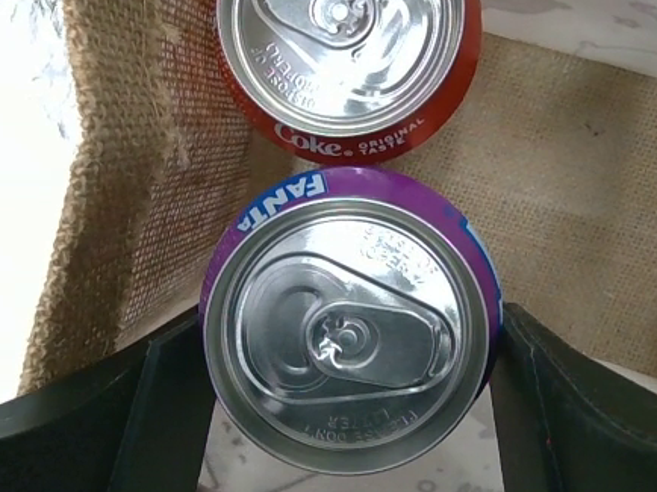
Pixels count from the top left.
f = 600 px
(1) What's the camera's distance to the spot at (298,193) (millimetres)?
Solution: 118 mm
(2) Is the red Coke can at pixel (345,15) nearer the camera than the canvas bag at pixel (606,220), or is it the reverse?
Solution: the red Coke can
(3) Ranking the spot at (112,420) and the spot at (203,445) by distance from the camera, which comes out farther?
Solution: the spot at (203,445)
